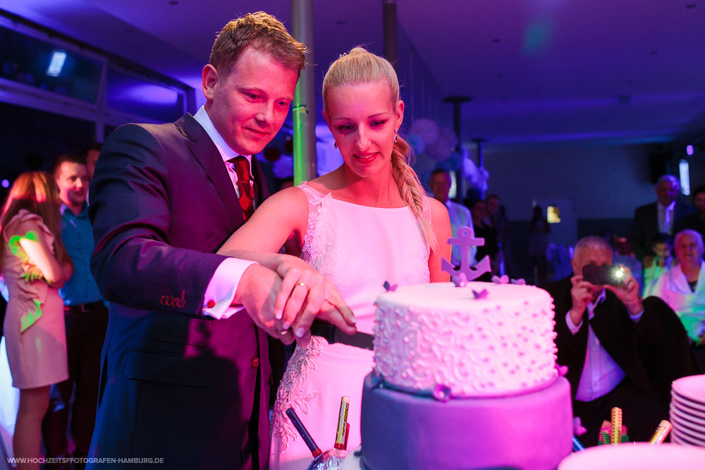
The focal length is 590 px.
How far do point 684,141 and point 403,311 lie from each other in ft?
55.1

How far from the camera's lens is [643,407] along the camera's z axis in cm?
303

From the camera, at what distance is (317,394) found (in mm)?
1497

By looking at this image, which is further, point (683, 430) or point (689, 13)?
point (689, 13)

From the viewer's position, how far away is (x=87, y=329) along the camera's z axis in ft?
12.5

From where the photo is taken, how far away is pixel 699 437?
3.11ft

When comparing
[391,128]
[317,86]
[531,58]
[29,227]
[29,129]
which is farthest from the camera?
[531,58]

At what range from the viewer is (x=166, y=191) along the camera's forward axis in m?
1.40

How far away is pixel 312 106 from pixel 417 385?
2.67 m

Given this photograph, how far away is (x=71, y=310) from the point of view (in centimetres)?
378

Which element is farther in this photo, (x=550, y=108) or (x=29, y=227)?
(x=550, y=108)

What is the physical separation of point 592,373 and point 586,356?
99 millimetres

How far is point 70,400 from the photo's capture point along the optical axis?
4.06 meters

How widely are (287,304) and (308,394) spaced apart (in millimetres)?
664

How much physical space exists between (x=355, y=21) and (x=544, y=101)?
5.74 m

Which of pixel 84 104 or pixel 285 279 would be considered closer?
pixel 285 279

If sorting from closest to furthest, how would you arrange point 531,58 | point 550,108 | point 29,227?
point 29,227
point 531,58
point 550,108

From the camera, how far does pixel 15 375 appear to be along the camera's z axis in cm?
330

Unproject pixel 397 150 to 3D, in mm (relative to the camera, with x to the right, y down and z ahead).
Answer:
(131, -247, 1713)

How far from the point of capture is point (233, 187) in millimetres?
1536

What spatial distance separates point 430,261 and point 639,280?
5180mm

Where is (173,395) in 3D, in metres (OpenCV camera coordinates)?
(-0.43, 0.39, 1.42)

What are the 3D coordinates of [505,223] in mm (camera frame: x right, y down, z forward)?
(2750, -203, 10578)
